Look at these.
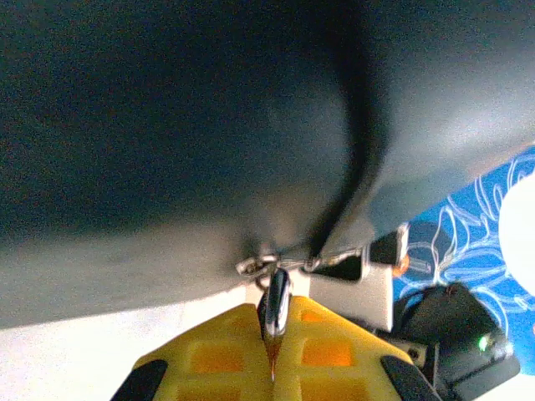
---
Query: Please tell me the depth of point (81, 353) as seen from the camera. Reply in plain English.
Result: Measured from the camera, point (81, 353) is 14.2 cm away.
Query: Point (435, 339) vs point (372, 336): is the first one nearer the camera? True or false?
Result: false
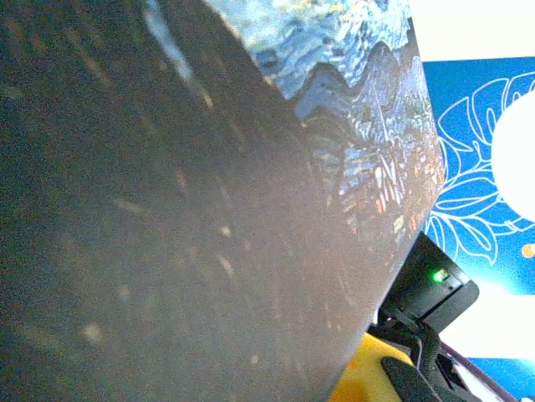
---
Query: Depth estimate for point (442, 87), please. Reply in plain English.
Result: Point (442, 87) appears at a camera distance of 55.7 cm.
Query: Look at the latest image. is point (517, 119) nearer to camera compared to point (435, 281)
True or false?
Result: false
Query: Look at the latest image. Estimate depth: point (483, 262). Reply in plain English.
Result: As far as I can tell, point (483, 262) is 60.1 cm from the camera.
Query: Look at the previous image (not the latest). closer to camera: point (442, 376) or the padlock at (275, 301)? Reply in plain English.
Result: When point (442, 376) and the padlock at (275, 301) are compared by distance to the camera, the closer is the padlock at (275, 301).
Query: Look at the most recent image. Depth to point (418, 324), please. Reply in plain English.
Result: Point (418, 324) has a depth from the camera of 24.6 cm.
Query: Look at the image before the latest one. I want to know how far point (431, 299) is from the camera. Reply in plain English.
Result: The distance from the camera to point (431, 299) is 24.6 cm.
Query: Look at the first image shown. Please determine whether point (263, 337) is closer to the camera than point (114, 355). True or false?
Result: true
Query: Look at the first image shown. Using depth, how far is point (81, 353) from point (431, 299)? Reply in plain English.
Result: The estimated distance from point (431, 299) to point (81, 353) is 22.9 cm.
